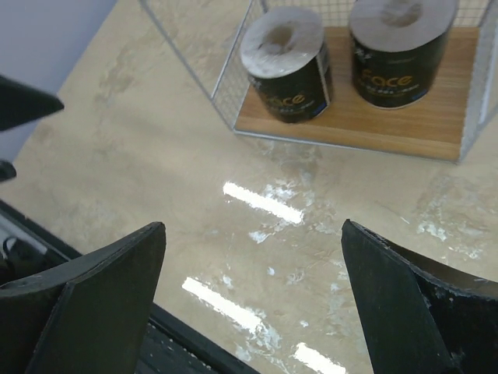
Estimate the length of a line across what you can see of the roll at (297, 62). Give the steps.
Actual size ~ 9.4 cm
Edge pixels: (248, 72), (328, 56)
Size in pixels = sqrt((328 - 248)**2 + (72 - 56)**2) = 82 px
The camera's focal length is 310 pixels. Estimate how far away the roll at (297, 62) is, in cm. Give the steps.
Depth = focal length * actual size / size in pixels = 310 * 9.4 / 82 = 35.5 cm
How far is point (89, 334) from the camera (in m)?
0.082
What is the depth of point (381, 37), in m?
0.304
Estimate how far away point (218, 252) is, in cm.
40.9
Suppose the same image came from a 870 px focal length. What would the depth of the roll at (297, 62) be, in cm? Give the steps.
Depth = focal length * actual size / size in pixels = 870 * 9.4 / 82 = 99.7 cm
